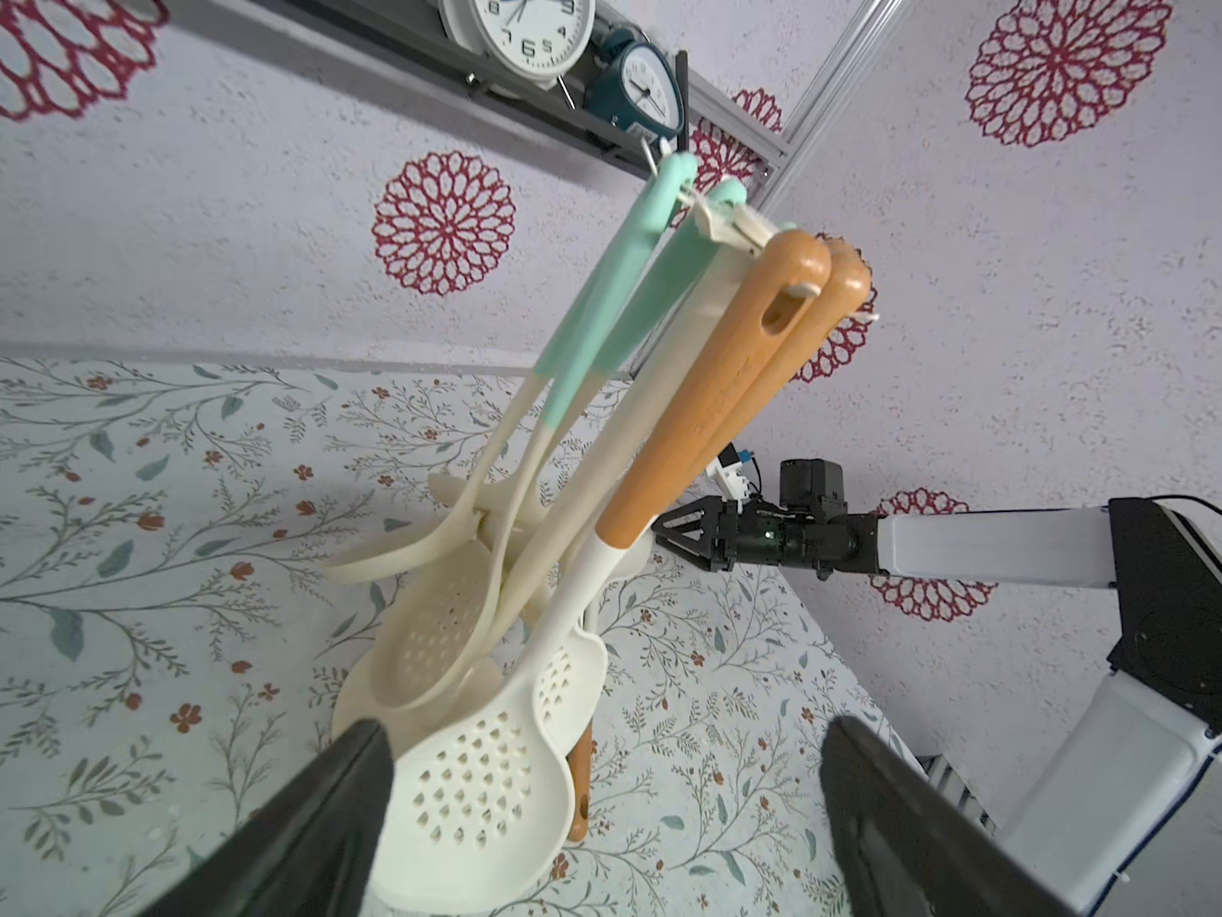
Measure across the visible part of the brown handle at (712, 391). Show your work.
Real size ≈ 12.6 cm
Edges: (613, 546), (812, 237)
Size in pixels = √((812 - 613)² + (546 - 237)²) = 368 px
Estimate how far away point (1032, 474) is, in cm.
61.6
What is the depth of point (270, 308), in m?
0.546
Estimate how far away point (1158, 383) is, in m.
0.534
